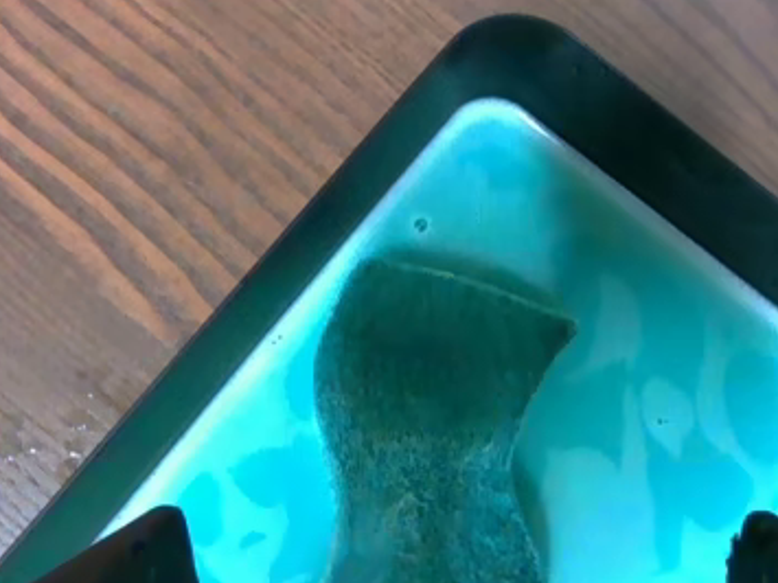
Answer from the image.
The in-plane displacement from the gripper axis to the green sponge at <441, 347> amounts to 1cm to the left and 2cm down.
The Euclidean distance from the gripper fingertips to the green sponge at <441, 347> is 9cm.
